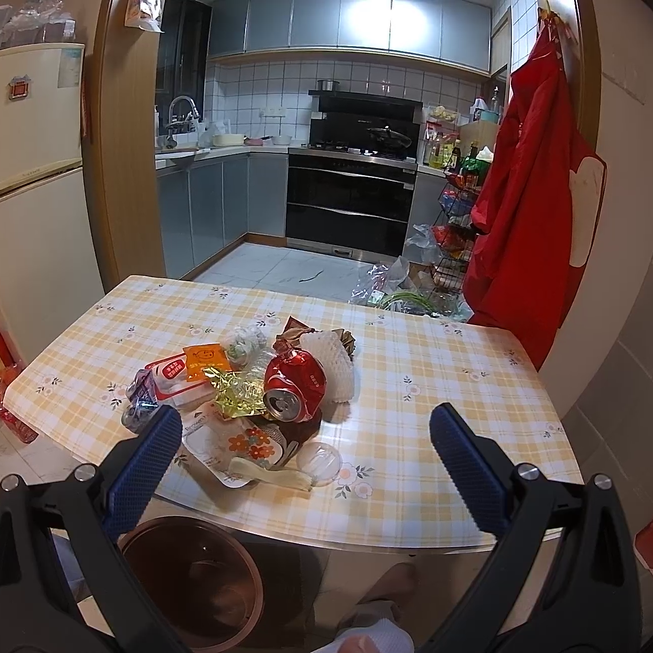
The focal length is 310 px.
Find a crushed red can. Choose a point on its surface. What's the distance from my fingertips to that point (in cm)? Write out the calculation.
Where the fingertips would meet: at (309, 407), depth ≈ 12.9 cm
Crushed red can: at (294, 377), depth ≈ 40.5 cm
Forward = object depth - fingertip depth = 40.5 - 12.9 = 27.6 cm
Right of the fingertips ≈ -1.9 cm
Down from the fingertips ≈ 3.7 cm
Distance = sqrt(forward^2 + right^2 + down^2) = sqrt(27.6^2 + (-1.9)^2 + 3.7^2) = 27.9 cm
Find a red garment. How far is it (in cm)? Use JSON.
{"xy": [517, 277], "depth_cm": 64.7}
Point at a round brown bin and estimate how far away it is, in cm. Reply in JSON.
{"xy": [196, 572], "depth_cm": 47.9}
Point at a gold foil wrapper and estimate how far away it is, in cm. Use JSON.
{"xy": [237, 398], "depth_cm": 41.3}
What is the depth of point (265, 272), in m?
2.02
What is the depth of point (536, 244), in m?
0.59
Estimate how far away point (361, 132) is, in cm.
210.0
